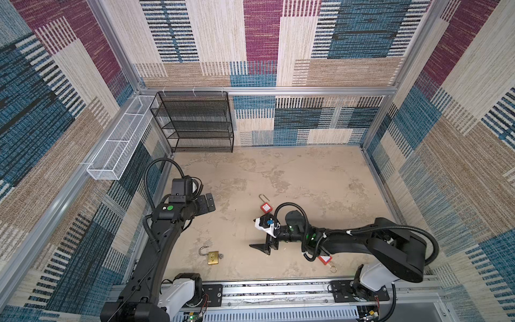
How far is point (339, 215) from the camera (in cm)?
96.4
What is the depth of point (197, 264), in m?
0.812
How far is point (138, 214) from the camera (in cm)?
92.9
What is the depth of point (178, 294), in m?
0.547
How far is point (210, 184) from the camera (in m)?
1.070
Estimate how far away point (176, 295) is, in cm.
53.7
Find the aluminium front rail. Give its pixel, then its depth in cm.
(246, 298), 73.5 cm
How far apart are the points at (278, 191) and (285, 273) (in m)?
0.378
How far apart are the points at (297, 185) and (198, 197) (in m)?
0.536
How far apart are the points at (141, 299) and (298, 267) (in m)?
0.582
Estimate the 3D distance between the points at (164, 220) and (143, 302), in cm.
17.5
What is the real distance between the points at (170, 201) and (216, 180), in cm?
49.4
